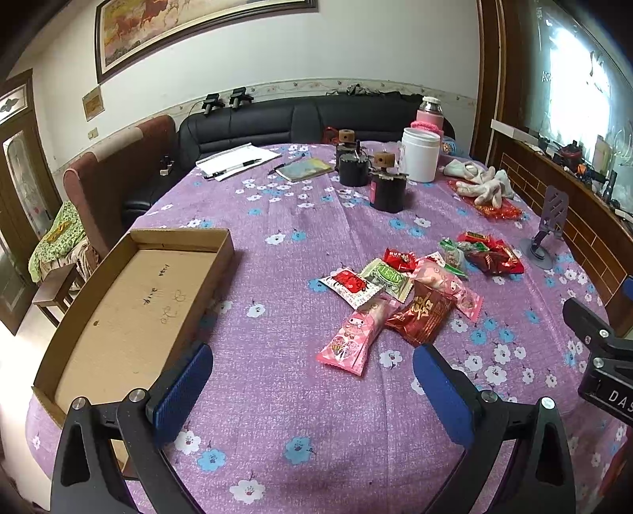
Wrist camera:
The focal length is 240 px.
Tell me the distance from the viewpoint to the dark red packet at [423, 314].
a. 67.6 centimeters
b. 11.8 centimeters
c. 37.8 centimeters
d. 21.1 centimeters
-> d. 21.1 centimeters
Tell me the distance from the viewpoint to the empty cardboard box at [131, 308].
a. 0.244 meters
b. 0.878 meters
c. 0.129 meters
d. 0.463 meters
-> a. 0.244 meters
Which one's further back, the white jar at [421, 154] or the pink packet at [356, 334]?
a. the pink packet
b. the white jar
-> b. the white jar
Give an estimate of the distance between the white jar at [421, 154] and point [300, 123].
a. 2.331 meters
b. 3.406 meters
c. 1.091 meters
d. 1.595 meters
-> c. 1.091 meters
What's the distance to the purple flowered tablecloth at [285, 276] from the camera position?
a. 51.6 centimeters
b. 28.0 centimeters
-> b. 28.0 centimeters
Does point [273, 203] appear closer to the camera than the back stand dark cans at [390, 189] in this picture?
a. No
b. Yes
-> a. No
